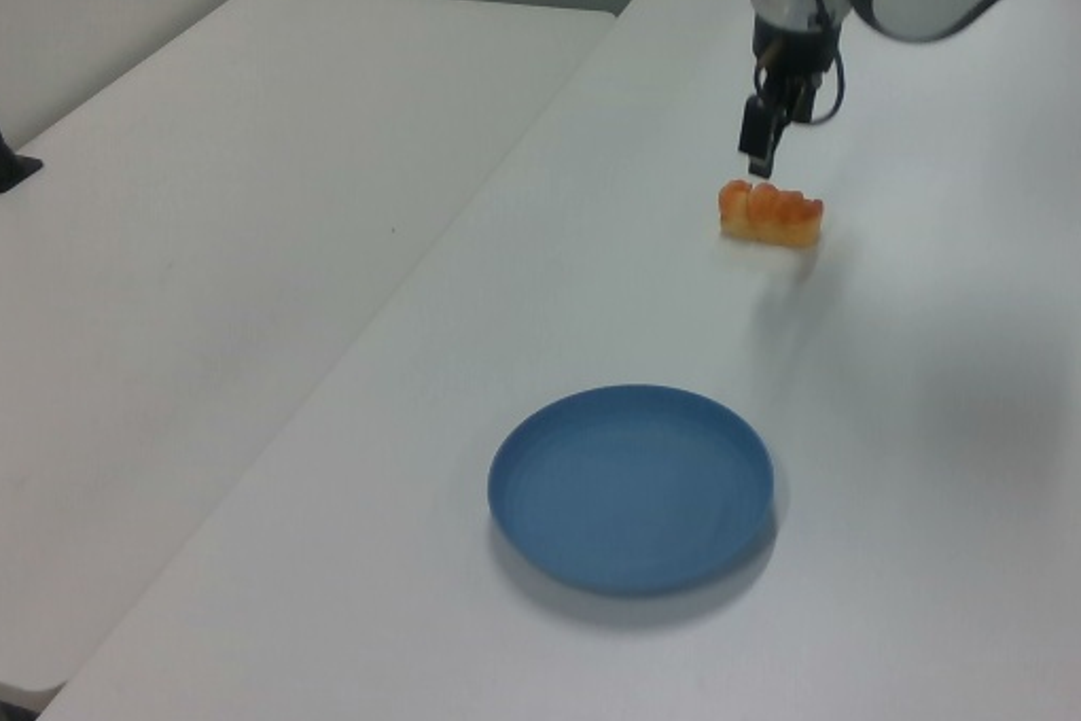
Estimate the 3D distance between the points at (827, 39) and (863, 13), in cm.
13.3
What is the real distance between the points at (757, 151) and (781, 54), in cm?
9.1
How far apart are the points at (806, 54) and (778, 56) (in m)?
0.02
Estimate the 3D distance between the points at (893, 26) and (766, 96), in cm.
19.1
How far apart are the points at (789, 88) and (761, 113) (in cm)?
4.0
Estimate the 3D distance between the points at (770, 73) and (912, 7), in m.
0.21
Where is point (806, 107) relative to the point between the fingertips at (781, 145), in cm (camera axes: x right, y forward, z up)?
2.6, 1.0, 3.8
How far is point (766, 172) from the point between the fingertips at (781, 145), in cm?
5.1
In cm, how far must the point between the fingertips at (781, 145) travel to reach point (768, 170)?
5.1
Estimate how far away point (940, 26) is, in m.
0.94
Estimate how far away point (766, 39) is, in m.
1.11
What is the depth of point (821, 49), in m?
1.10
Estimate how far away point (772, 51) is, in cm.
111.0
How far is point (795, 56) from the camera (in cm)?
110.3
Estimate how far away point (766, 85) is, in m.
1.14
